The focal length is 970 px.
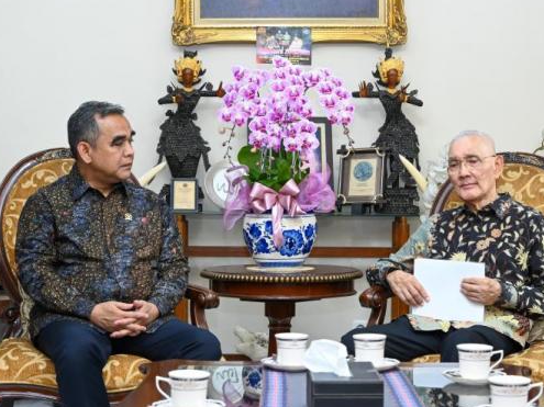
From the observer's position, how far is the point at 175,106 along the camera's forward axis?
4929 mm

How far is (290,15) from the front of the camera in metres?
4.86

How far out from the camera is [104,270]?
320 cm

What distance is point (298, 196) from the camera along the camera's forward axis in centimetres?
376

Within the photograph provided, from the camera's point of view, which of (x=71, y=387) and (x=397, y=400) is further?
(x=71, y=387)

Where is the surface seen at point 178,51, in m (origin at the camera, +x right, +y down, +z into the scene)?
(-0.47, -0.78, 4.92)

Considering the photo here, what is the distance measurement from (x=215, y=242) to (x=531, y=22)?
76.4 inches

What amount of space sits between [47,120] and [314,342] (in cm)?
313

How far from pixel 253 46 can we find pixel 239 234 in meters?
0.96

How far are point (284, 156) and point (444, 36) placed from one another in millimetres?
1514

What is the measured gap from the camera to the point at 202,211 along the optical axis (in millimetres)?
4792

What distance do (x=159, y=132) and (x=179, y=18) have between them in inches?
22.8

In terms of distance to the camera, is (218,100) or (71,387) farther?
(218,100)

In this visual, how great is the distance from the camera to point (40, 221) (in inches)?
126

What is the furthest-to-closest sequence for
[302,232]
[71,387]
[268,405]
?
[302,232]
[71,387]
[268,405]

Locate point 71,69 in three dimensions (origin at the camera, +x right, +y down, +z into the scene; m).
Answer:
(-1.02, -0.68, 4.95)

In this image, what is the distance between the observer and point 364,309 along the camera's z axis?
16.3 ft

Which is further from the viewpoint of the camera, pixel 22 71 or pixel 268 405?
pixel 22 71

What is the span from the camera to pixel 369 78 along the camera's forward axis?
4.87 meters

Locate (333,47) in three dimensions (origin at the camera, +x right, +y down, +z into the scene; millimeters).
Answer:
(310, -787, 4886)

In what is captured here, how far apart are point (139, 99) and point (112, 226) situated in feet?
5.85

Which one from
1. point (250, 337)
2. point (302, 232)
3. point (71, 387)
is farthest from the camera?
point (250, 337)

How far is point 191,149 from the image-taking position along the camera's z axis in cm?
472
